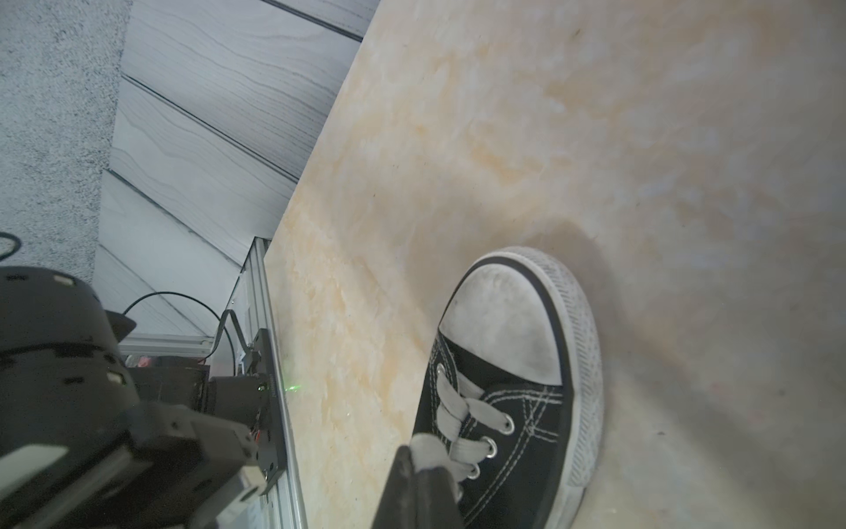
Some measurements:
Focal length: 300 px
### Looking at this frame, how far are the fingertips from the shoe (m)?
0.058

